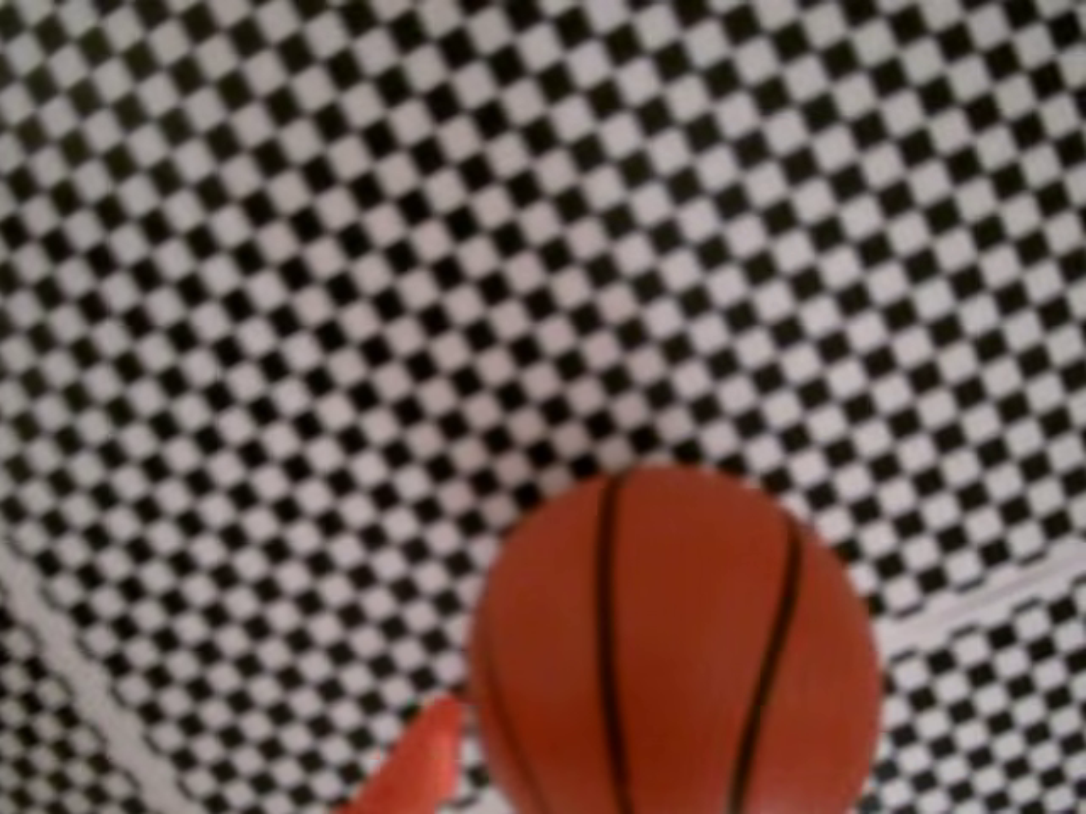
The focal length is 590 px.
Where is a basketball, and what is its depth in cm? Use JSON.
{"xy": [677, 653], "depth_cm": 6.8}
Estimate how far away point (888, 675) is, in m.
0.13
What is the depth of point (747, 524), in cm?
7.8
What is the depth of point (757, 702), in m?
0.07
